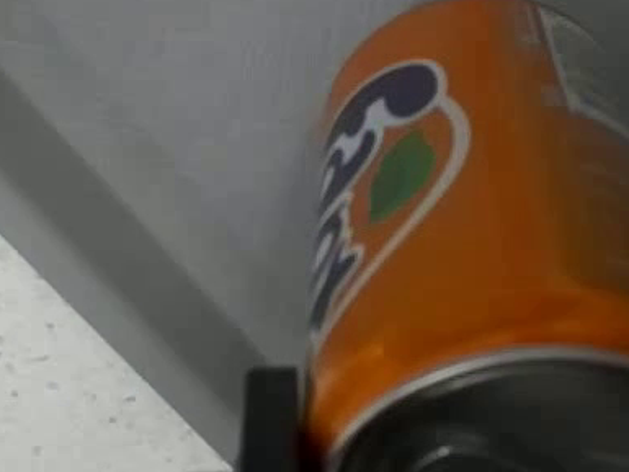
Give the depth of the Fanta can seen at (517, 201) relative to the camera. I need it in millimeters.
157 millimeters
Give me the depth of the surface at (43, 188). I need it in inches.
10.1 inches
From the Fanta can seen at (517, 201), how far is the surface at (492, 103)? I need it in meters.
0.026 meters
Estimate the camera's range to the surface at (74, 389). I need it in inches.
12.1 inches
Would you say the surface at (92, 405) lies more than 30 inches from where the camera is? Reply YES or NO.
NO
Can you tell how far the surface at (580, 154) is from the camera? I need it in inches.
6.6 inches
